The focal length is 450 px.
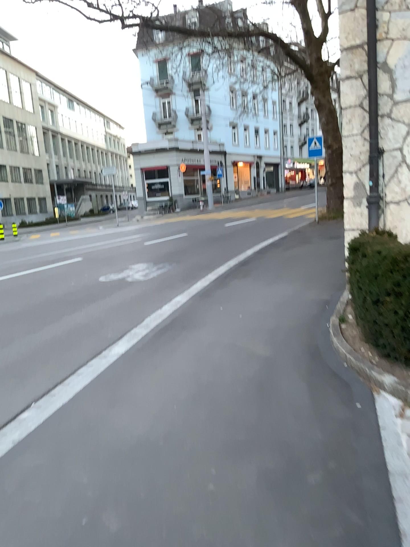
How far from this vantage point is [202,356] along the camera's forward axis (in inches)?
170

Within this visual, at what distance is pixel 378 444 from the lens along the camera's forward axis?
257 centimetres

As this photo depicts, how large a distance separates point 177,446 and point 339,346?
178 cm

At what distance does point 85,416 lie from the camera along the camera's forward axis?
3400mm

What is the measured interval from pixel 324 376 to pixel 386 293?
809 millimetres

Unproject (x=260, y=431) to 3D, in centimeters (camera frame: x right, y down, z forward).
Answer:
(36, 104, 287)

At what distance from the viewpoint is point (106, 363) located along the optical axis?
4.57 meters

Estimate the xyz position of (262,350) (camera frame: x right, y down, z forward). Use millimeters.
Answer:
(555, 785, 4285)

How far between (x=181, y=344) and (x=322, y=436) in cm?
227

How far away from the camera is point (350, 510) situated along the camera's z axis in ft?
6.84

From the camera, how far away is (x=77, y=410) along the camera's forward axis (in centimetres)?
353

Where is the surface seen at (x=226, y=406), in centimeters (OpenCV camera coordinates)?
(16, 100, 327)

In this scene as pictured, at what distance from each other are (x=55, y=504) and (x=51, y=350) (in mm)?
2713

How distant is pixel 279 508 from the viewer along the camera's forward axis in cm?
216

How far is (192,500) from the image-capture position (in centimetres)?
230

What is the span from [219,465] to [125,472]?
547 mm

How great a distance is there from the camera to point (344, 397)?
10.4ft
